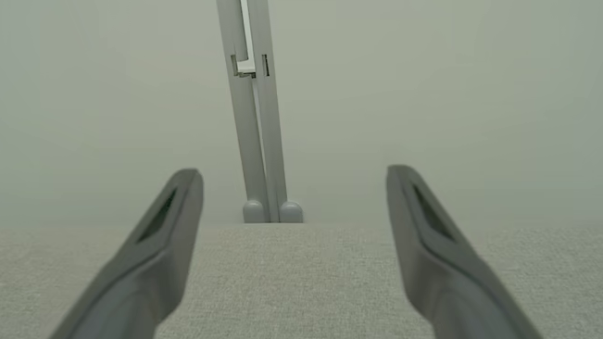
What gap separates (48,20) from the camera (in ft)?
2.406

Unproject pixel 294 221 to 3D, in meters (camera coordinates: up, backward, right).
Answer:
(-0.092, -0.813, -0.013)

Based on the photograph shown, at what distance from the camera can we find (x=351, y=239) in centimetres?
44.9

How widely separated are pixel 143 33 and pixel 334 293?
558 millimetres

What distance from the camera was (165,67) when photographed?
743 millimetres

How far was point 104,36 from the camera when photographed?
2.408ft

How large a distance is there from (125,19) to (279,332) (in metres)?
0.594

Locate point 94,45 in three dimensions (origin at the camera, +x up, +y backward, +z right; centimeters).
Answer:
(20.8, -74.2, -34.8)

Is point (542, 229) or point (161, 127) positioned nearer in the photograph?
point (542, 229)

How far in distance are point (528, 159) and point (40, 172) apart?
33.94 inches

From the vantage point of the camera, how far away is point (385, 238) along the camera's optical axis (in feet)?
1.481

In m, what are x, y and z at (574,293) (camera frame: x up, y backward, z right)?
(-0.092, -0.354, 0.204)

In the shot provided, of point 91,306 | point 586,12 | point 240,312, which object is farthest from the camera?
point 586,12

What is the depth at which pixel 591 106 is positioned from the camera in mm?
686

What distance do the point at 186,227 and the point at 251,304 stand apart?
11.03 inches

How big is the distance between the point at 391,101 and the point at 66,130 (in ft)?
1.894

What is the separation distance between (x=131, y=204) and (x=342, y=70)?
465 millimetres

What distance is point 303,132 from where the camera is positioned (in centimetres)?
75.3

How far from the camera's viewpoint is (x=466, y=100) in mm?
702

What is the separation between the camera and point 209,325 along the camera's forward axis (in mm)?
341

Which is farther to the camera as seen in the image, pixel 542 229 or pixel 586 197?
pixel 586 197

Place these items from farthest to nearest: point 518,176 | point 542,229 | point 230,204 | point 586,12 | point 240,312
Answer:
1. point 230,204
2. point 518,176
3. point 586,12
4. point 542,229
5. point 240,312

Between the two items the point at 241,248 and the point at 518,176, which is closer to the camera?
the point at 241,248
